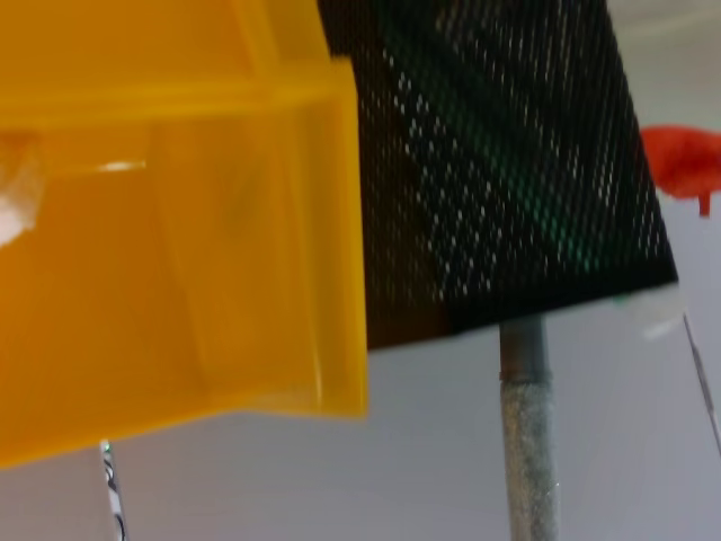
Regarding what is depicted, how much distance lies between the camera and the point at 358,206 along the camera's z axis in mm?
138

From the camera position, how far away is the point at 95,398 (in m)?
0.297

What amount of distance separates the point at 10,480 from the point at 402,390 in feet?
0.668

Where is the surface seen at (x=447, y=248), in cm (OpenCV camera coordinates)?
(1.9, -0.6, 16.0)

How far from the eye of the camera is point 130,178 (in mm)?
314

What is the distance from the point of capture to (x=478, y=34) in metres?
0.172

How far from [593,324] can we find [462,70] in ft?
1.102

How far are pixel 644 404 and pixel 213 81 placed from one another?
1.419ft

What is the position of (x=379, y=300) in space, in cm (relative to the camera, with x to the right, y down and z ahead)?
(0.3, 0.8, 18.1)

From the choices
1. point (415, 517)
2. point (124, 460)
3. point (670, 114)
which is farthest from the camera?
point (415, 517)

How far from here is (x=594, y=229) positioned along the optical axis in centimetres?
17.5

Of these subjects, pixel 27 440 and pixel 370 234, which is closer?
pixel 370 234

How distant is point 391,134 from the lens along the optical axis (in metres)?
0.165

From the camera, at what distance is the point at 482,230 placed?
164 mm

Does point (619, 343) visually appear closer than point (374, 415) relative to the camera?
No

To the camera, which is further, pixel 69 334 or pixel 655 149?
pixel 655 149

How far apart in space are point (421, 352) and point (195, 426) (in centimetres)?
13.8

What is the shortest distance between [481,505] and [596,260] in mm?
272

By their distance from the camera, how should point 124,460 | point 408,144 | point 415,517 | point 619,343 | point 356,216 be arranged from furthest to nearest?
point 619,343 > point 415,517 > point 124,460 > point 408,144 > point 356,216

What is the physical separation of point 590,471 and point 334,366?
0.339 meters

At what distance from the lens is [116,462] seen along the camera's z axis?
0.333m

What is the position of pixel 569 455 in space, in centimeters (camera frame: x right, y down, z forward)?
(12.9, 11.7, 43.9)

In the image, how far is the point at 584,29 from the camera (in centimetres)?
18.4
